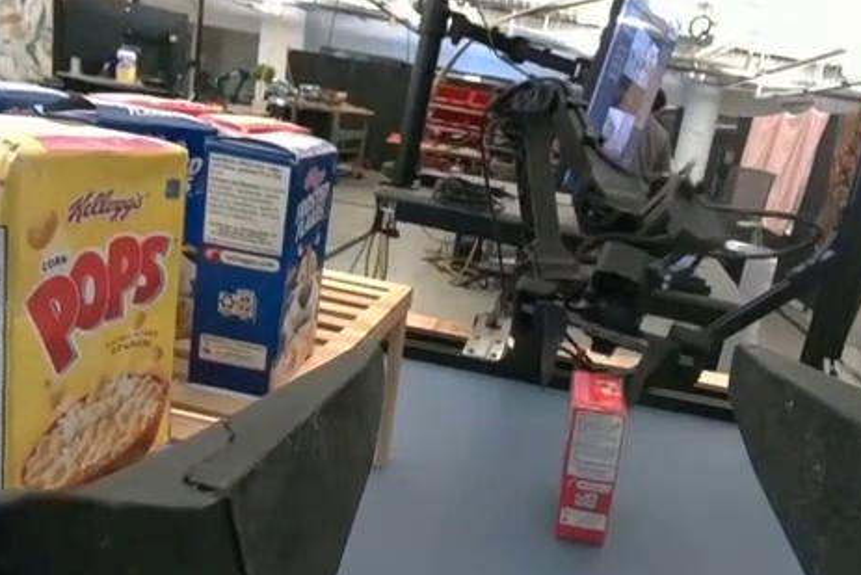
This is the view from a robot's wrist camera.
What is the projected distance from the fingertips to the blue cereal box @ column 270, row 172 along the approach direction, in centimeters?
16.7 cm
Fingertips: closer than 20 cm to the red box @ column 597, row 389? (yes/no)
no
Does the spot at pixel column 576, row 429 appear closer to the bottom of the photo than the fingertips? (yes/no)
yes
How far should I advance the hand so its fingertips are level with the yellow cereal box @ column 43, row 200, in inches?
2.4 in
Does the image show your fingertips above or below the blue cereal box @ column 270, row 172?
below
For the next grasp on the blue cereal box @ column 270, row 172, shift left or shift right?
left
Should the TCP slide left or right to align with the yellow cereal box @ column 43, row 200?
left
